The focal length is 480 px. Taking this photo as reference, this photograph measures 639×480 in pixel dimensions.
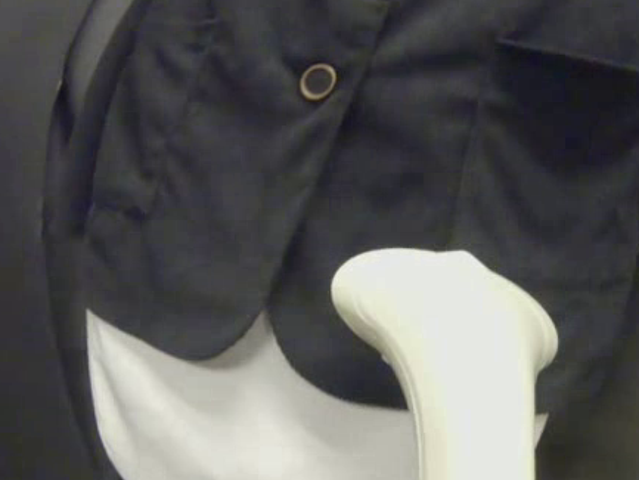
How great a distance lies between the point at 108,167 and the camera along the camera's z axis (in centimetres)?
32.1

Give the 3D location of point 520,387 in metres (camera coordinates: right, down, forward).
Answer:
(0.057, 0.049, 0.122)

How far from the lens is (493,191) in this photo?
0.799 feet

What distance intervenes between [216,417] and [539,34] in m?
0.345

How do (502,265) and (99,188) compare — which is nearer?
(502,265)

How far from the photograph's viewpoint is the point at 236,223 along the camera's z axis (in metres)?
0.279

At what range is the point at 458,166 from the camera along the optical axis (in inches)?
9.82

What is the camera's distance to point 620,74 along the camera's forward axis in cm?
21.8

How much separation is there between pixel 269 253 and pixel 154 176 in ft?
0.358

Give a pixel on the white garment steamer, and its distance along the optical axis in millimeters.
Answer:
[464,445], 109 millimeters

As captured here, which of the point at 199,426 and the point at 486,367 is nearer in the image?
the point at 486,367

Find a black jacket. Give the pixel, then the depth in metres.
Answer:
(428,92), 0.251 metres

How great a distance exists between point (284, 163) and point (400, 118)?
70 millimetres

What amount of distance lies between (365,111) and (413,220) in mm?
77

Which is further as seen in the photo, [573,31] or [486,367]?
[573,31]

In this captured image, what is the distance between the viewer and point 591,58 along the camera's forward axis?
22.3 centimetres

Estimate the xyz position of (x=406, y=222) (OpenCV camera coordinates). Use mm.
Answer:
(47, -11, 259)

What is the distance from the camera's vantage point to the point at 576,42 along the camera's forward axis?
0.745 feet

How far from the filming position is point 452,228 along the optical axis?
0.251 m
